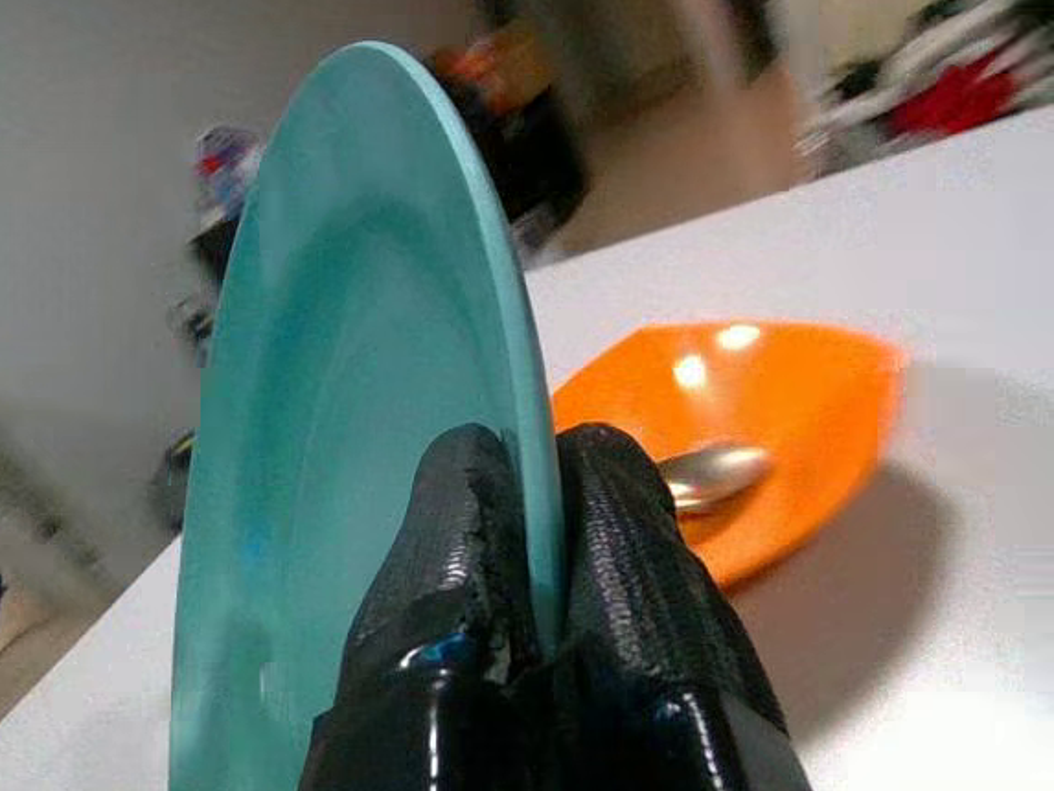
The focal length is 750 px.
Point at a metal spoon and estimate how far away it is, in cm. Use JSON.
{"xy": [710, 471], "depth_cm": 33.1}
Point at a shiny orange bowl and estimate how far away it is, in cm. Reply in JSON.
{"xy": [742, 425], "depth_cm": 35.1}
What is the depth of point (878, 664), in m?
0.246
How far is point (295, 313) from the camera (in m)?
0.196
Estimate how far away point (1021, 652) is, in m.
0.228
